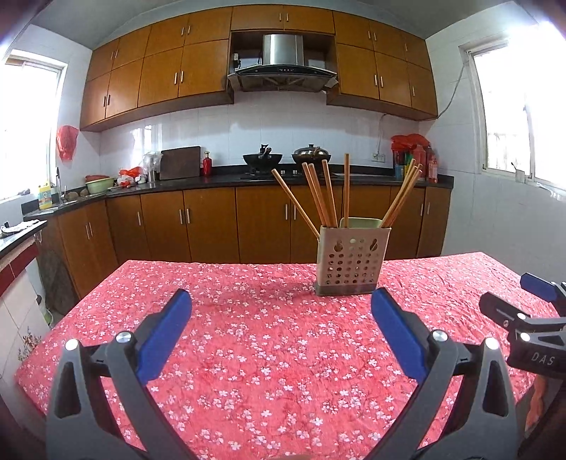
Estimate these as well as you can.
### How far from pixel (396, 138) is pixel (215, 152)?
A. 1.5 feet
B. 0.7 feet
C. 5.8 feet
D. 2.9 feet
C

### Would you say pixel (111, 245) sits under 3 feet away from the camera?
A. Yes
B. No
B

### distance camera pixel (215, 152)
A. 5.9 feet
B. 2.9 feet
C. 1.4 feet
A

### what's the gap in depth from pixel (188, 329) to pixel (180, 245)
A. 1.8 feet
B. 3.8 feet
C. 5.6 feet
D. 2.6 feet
B

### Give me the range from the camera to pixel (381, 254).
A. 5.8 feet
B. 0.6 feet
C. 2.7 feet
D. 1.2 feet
D

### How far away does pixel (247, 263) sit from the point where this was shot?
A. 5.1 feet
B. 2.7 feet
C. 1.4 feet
A

